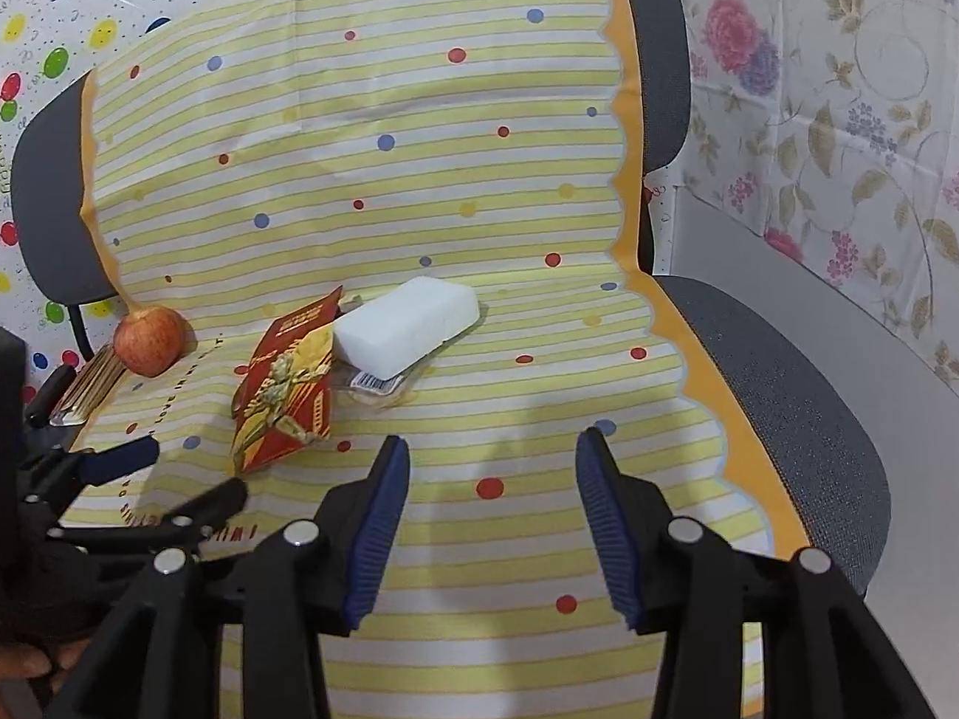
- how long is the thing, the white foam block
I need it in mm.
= 112
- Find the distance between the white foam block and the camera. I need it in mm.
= 317
